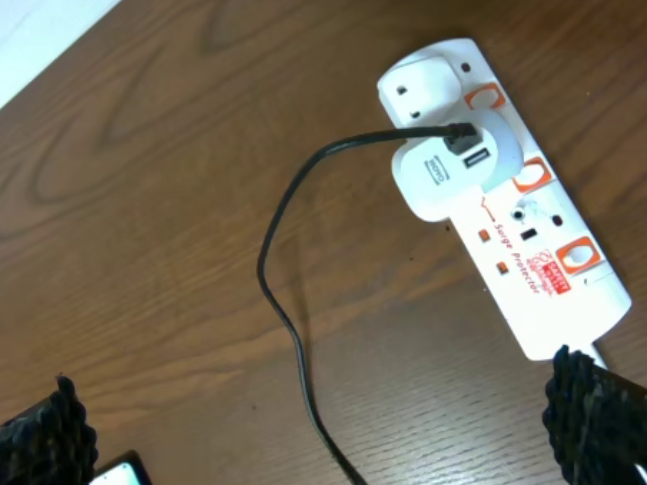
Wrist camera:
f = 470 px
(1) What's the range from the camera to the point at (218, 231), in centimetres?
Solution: 38.3 centimetres
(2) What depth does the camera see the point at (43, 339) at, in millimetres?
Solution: 451 millimetres
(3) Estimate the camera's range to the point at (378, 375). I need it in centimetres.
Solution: 33.8 centimetres
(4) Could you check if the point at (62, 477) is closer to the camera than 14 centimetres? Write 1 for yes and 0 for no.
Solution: 1
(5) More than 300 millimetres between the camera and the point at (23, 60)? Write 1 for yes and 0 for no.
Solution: 1
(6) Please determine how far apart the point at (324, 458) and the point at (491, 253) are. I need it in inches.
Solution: 7.8 inches
